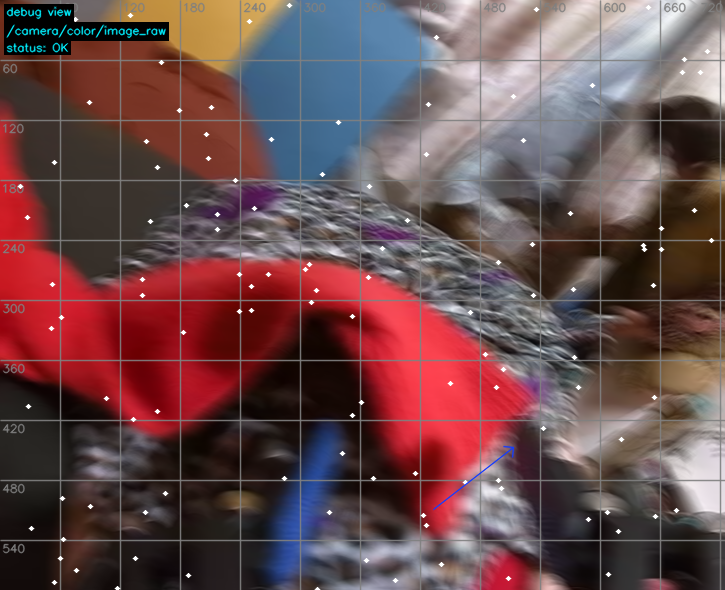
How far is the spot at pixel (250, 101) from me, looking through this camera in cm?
About 80.6 cm

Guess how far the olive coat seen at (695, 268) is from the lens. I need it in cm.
About 66.3 cm

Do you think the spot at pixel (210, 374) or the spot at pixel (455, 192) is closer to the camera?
The spot at pixel (210, 374)

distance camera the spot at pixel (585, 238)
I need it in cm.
About 121.9 cm

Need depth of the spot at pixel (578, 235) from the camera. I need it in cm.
About 123.9 cm

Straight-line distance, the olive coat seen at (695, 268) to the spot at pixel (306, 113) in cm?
About 96.8 cm

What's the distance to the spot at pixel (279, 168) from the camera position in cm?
About 90.1 cm

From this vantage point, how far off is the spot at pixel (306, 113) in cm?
About 85.1 cm

